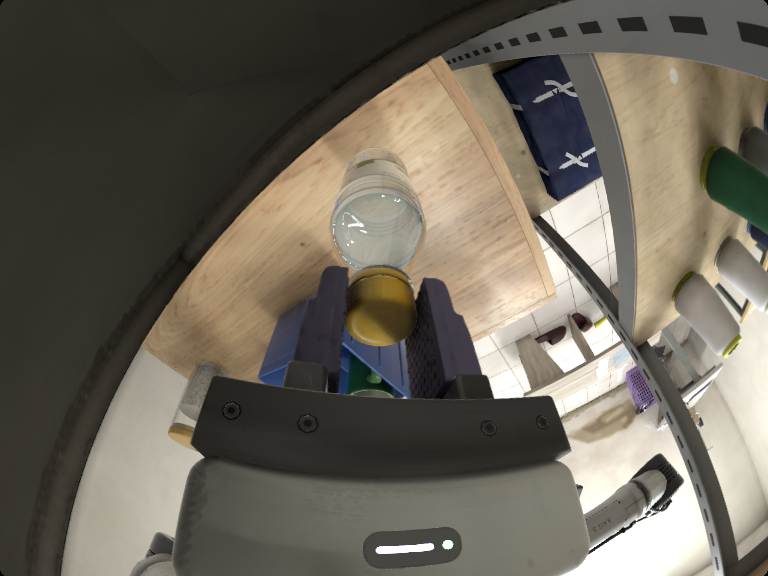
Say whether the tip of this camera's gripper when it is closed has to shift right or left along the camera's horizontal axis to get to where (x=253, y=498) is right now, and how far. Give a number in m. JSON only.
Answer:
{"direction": "left", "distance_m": 0.023}

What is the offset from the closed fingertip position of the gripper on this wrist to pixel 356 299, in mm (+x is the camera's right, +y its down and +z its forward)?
(-9, -3, -18)

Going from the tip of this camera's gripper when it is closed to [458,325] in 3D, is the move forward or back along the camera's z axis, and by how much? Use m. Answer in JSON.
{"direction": "back", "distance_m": 0.031}

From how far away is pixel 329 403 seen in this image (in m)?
0.06

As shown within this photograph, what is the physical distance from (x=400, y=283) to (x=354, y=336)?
0.100 feet

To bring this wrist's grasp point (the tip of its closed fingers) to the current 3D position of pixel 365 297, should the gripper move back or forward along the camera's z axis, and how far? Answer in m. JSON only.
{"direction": "back", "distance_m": 0.020}

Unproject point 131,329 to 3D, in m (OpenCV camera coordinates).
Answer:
(-1.054, 0.173, 0.866)

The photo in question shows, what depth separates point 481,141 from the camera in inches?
11.28

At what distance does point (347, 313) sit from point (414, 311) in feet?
0.09

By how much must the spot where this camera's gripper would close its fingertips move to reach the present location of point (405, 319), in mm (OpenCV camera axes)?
(11, 5, -13)

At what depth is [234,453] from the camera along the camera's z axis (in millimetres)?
47

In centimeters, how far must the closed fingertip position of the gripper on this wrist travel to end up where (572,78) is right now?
22.9

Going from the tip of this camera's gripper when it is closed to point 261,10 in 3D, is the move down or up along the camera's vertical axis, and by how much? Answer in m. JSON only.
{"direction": "up", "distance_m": 0.186}

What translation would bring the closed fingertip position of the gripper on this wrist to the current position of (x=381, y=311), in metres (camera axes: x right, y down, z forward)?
(0.001, 0.002, -0.016)

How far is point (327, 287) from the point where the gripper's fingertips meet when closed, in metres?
0.03

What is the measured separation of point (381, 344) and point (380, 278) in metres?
0.03

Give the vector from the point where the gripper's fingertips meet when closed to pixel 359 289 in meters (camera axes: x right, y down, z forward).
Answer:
(-0.008, -0.007, -0.014)

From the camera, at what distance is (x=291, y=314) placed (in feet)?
1.36

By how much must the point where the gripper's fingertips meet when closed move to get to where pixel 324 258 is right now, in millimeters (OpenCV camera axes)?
(-78, -48, 251)

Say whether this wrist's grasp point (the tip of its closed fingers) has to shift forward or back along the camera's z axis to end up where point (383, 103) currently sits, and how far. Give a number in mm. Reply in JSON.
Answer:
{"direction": "forward", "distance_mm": 130}
